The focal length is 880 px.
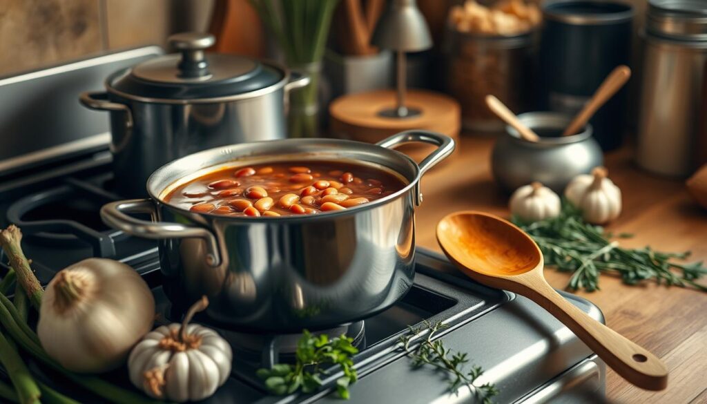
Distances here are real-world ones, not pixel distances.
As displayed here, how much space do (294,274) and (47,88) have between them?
0.69m

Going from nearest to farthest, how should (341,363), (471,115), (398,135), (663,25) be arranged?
(341,363)
(398,135)
(663,25)
(471,115)

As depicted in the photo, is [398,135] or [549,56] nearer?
[398,135]

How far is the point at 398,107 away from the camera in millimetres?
1615

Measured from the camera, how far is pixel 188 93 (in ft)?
3.79

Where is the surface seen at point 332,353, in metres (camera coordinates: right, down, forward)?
(-0.02, 0.14, 0.80)

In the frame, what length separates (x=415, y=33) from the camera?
61.2 inches

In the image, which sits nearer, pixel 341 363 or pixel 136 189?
pixel 341 363

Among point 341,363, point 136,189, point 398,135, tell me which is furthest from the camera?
point 136,189

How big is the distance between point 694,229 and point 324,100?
76 centimetres

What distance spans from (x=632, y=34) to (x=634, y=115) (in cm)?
18

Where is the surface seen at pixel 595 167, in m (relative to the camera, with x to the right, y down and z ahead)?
(0.40, -0.06, 1.45)

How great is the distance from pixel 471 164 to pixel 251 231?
0.89 m

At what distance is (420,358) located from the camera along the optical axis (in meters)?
0.83

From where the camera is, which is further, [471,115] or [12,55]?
[471,115]

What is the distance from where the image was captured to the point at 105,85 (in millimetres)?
1232

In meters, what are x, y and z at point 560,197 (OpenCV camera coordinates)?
(0.34, -0.01, 1.42)

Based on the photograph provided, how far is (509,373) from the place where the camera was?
84 centimetres

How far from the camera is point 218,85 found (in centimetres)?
117

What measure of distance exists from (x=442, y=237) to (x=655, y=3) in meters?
0.69

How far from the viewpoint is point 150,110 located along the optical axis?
45.5 inches

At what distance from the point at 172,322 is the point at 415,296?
0.28 metres

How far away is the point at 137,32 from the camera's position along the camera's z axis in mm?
1520
